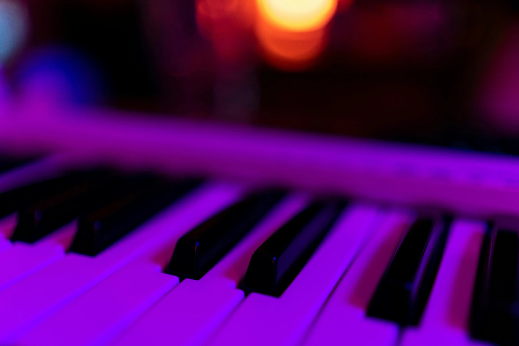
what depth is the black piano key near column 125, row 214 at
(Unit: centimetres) 28.8cm
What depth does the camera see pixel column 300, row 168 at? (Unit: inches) 12.2in
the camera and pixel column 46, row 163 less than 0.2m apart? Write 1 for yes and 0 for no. 0
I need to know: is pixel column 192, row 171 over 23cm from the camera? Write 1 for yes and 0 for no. 1
